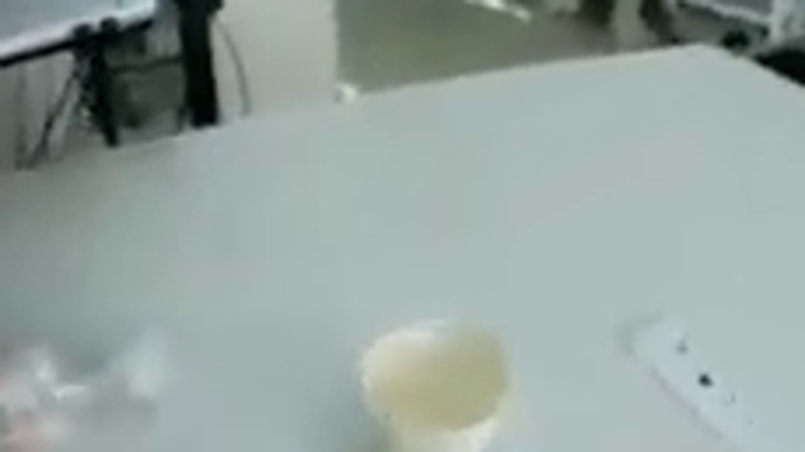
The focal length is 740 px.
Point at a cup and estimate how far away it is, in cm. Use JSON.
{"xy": [435, 380], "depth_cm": 32.6}
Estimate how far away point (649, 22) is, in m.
3.292
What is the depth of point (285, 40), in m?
2.140
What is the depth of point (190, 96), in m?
0.843
